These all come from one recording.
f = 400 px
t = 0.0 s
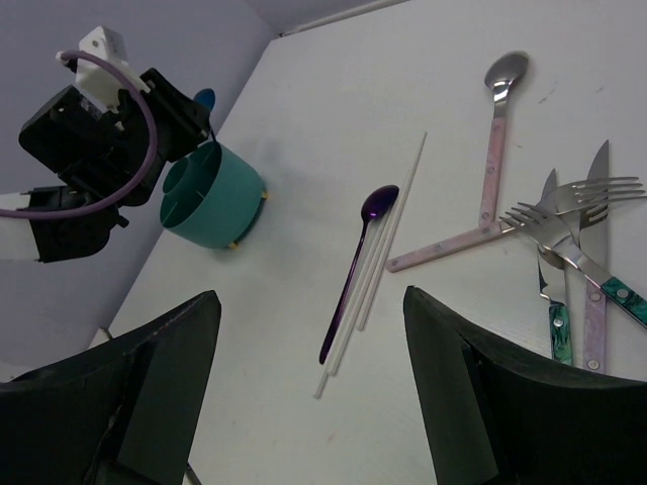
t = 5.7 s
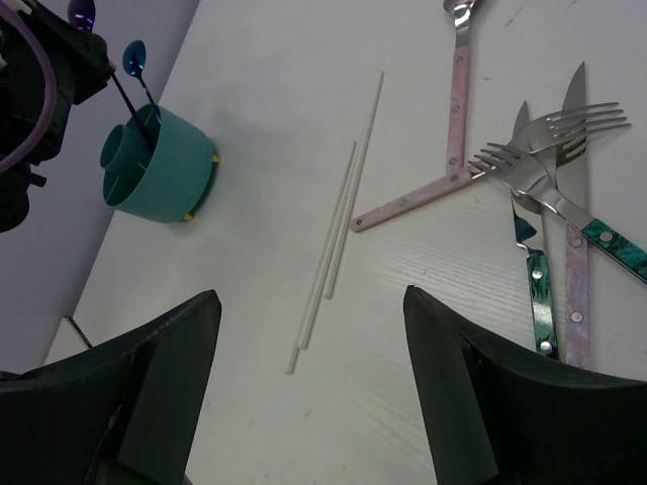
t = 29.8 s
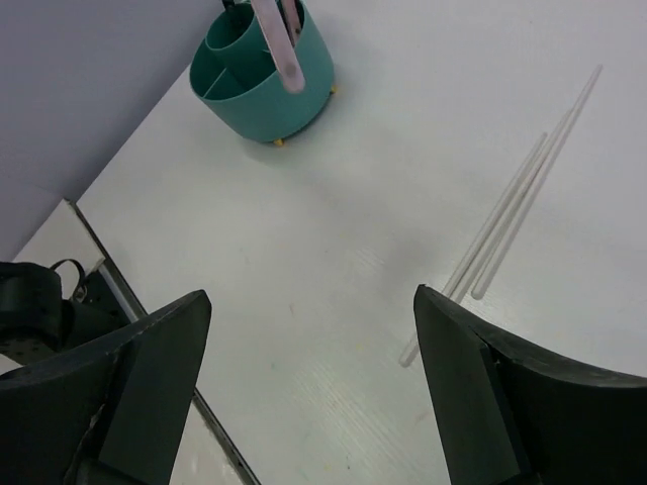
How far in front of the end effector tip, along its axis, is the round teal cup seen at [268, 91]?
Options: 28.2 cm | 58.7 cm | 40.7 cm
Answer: 28.2 cm
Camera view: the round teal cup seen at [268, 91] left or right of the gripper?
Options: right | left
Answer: left
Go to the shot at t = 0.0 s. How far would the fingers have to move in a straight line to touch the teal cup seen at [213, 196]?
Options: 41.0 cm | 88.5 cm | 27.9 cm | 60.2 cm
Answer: 41.0 cm
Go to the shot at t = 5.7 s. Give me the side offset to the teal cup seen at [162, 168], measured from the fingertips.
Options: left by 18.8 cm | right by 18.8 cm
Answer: left by 18.8 cm
